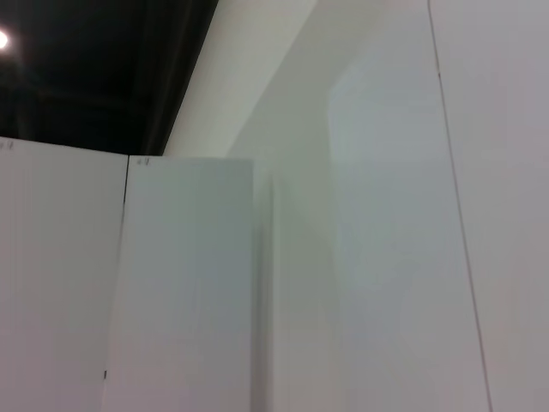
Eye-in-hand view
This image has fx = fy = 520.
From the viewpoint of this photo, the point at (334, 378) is 0.92m away.
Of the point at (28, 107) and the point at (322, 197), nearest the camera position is the point at (322, 197).
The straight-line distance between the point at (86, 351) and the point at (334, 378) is 0.62m.
